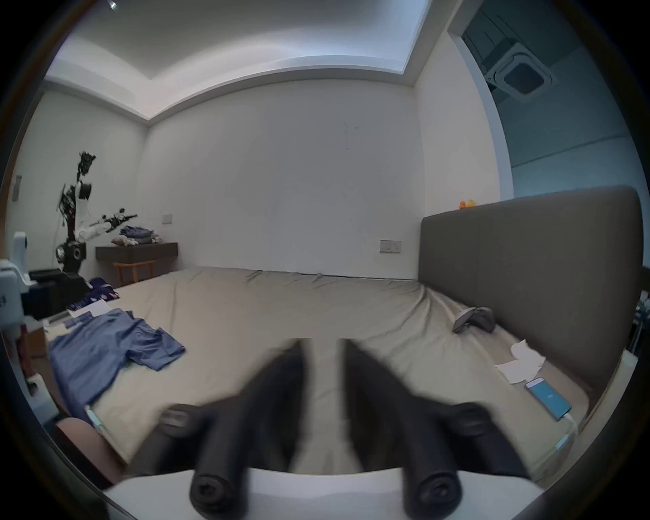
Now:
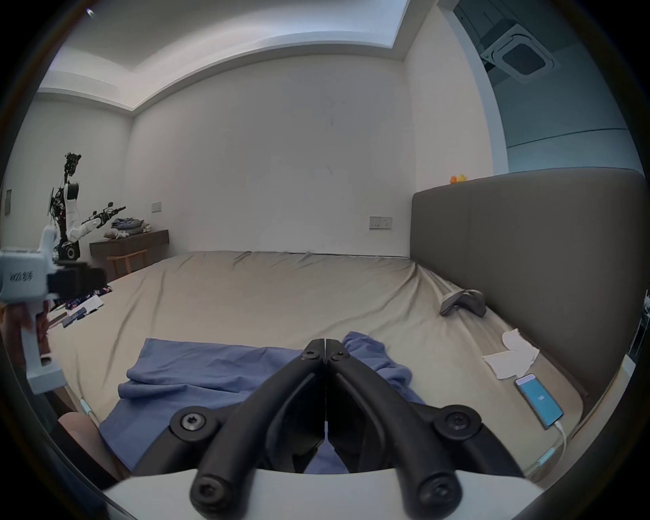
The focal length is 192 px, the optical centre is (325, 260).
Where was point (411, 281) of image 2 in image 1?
[423, 302]
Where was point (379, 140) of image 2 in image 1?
[390, 166]
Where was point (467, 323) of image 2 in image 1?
[478, 338]
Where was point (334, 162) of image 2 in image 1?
[347, 186]
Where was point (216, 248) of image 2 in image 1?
[226, 264]
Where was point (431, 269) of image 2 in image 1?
[440, 291]
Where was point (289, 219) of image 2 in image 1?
[302, 240]
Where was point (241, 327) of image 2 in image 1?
[266, 344]
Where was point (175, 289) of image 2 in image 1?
[189, 302]
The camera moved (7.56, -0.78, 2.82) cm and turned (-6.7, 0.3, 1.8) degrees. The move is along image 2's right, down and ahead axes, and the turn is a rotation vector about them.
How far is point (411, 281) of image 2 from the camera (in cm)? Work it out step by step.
Same point in image 1: (423, 302)
Lens distortion: too large to triangulate
Depth by eye ≈ 85.6 cm
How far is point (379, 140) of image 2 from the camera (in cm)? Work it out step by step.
Same point in image 1: (390, 166)
Lens distortion: too large to triangulate
Depth by eye ≈ 122.8 cm
